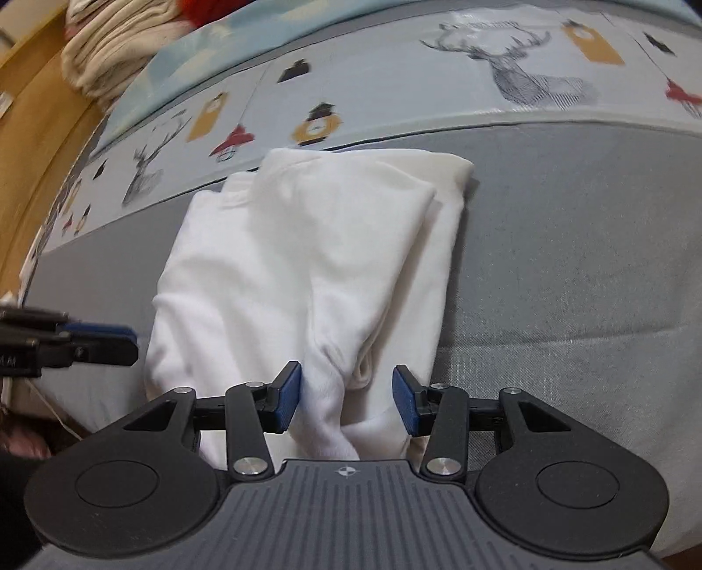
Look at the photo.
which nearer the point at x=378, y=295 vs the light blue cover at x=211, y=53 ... point at x=378, y=295
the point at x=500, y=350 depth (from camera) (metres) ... 0.19
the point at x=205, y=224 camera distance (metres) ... 0.22
